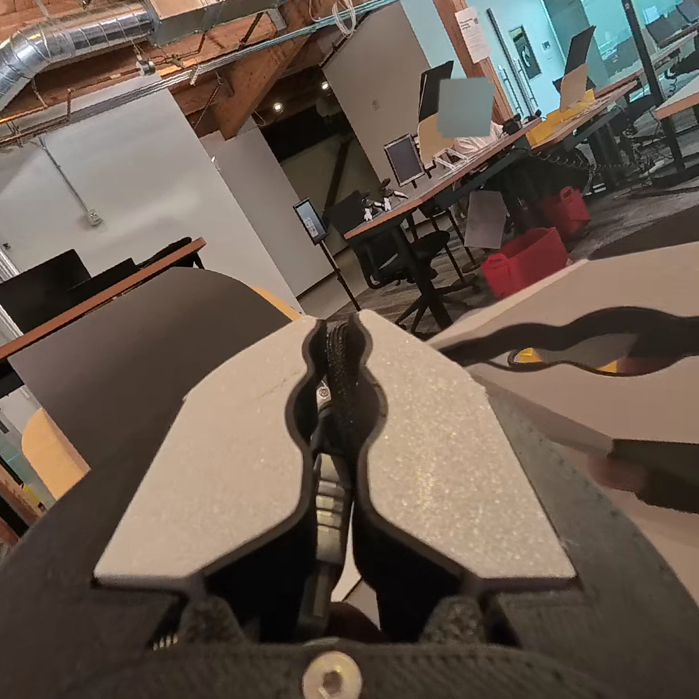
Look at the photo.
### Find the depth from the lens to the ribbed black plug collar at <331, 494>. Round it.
Around 12 centimetres.

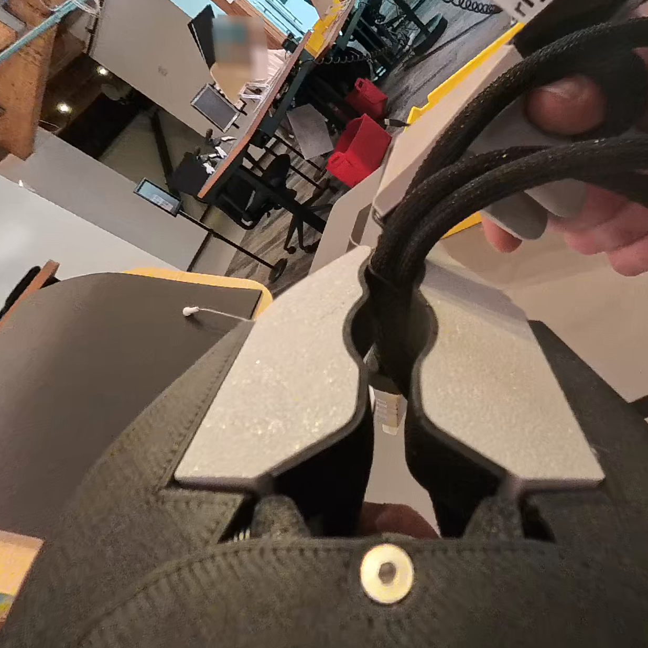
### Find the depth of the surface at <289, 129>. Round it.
Around 407 centimetres.

